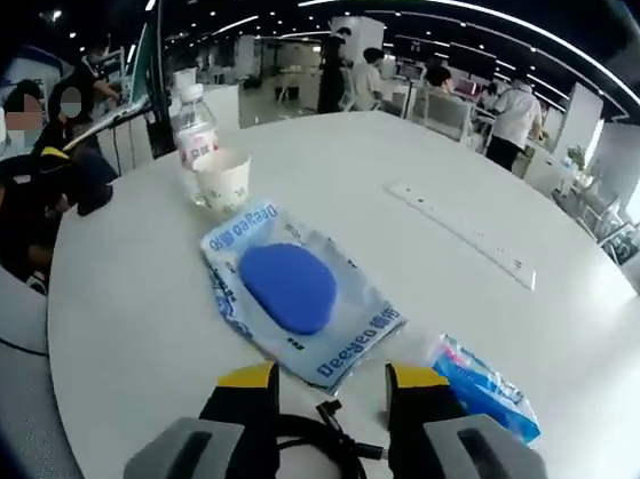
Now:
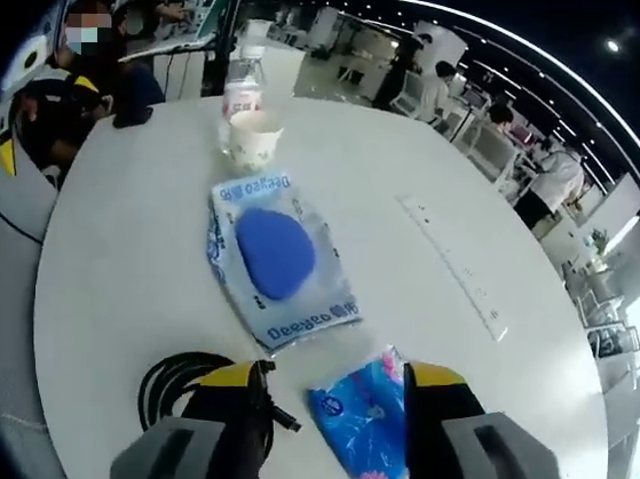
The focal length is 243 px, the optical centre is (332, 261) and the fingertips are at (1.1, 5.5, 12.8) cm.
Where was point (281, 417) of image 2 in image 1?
[367, 452]
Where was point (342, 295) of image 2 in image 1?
[377, 304]
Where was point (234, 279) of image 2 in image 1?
[258, 329]
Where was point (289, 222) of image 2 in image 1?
[291, 249]
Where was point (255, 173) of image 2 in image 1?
[237, 212]
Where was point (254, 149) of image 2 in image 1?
[229, 188]
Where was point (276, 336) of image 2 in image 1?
[328, 372]
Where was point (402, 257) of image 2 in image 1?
[414, 244]
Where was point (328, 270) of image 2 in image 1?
[350, 284]
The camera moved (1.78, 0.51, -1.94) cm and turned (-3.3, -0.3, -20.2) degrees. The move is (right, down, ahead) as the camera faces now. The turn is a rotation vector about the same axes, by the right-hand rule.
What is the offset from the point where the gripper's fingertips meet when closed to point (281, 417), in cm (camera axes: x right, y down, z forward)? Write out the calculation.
Same point in image 1: (367, 452)
Lens distortion: too large to triangulate
Estimated depth ≈ 15.4 cm
Right of the camera ≈ -3.9 cm
Down from the camera ≈ 11.9 cm
From the fingertips = (right, down, depth) - fingertips = (-3.9, 11.9, 15.4) - (1.1, 5.5, 12.8) = (-5.0, 6.4, 2.6) cm
If I closed now, would that point be between the fingertips? no
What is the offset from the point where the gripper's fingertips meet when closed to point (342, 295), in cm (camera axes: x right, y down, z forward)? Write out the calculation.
Same point in image 1: (377, 304)
Lens distortion: small
With the camera's turn undone = (377, 304) rotated by (3.3, 0.3, 20.2) degrees = (363, 303)
Shift in x = 363 - 342 = 21 px
Pixels from centre = 363 - 332 = 31 px
Depth = (focal length × move right - pixels from centre × move ahead) / shift = (243 × 1.78 - 31 × (-1.94)) / 21 = (432.54 - (-60.14)) / 21 = 492.68 / 21 = 23.5 cm
Right of the camera = (x - centre x) × depth / focal length = (342 - 332) × 23.5 / 243 = 1.0 cm
Down from the camera = (y - centre y) × depth / focal length = (295 - 261) × 23.5 / 243 = 3.3 cm
From the fingertips = (right, down, depth) - fingertips = (1.0, 3.3, 23.5) - (1.1, 5.5, 12.8) = (-0.1, -2.2, 10.7) cm
If I closed now, would that point be between the fingertips? no
